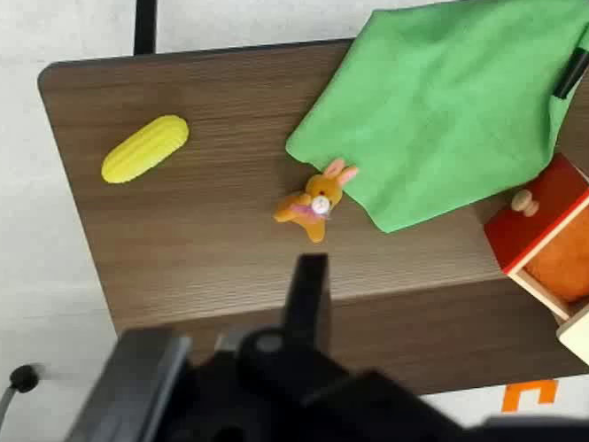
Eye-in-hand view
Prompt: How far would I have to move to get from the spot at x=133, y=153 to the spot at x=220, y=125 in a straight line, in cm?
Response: About 8.1cm.

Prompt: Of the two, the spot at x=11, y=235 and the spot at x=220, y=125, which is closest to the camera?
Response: The spot at x=220, y=125.

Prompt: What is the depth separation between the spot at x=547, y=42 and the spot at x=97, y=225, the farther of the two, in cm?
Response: About 13.0cm.

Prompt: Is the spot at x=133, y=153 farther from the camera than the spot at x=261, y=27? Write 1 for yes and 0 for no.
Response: 0

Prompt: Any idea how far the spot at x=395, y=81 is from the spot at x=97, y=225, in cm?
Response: About 32.4cm.

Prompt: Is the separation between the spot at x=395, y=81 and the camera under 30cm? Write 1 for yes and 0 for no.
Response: 0

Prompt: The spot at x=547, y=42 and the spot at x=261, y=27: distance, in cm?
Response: About 77.7cm.

